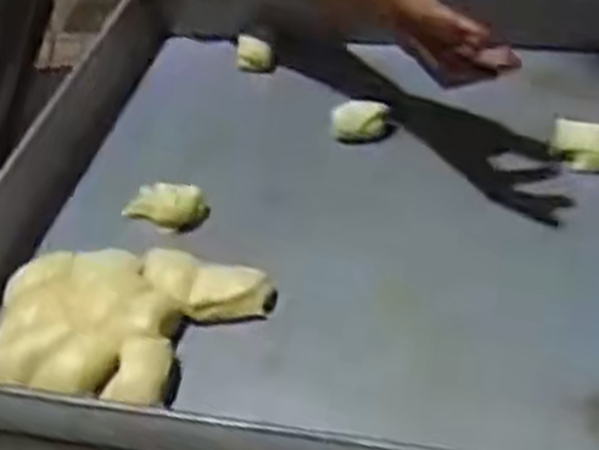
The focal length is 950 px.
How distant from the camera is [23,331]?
608 mm

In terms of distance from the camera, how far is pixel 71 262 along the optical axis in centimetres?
64.2

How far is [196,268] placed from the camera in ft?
2.057

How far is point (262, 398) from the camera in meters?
0.587

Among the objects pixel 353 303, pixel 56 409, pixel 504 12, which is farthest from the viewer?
pixel 504 12

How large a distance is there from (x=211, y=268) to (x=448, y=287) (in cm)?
15.8

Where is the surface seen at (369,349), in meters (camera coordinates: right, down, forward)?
(0.045, 0.079, 0.604)

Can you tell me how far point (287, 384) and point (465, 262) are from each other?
0.148 metres

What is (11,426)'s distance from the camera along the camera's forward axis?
56.7cm

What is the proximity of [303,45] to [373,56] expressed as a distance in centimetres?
6.3

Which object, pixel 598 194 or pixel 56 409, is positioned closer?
pixel 56 409

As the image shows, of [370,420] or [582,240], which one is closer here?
[370,420]

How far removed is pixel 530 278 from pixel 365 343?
0.386 ft

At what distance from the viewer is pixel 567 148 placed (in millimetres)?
705

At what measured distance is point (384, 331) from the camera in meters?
0.613

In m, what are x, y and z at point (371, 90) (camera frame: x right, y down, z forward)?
(0.065, -0.120, 0.852)

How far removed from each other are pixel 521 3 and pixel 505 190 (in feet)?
0.597

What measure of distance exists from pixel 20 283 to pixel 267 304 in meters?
0.166

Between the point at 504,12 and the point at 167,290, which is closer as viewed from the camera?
the point at 167,290

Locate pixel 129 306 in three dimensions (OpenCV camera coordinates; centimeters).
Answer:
(-11.0, 5.3, 61.8)

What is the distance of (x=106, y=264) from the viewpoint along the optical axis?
2.110 ft

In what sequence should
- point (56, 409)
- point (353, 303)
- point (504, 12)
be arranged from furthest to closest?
point (504, 12), point (353, 303), point (56, 409)

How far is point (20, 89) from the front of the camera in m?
0.756
